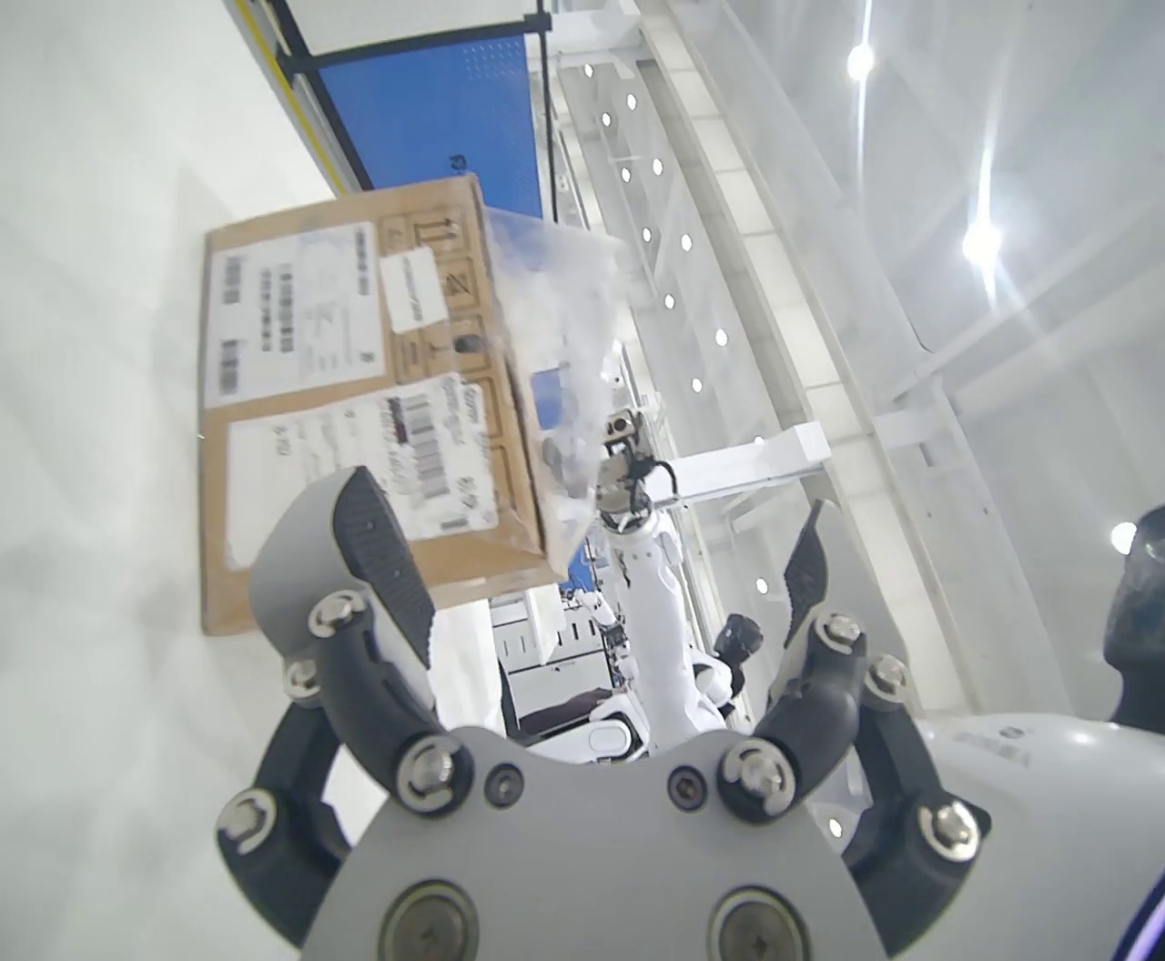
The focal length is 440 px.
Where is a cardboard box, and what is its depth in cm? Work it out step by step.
Location: (353, 338)
Endpoints: (200, 430), (515, 381)
Size in pixels = √((515 − 200)² + (430 − 381)²) = 319 px
Real size ≈ 16.1 cm
Distance from the camera = focal length × real size / size in pixels = 440 × 16.1 / 319 = 22.2 cm
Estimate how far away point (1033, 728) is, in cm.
32.2
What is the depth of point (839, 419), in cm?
534.3
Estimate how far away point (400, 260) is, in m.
0.23
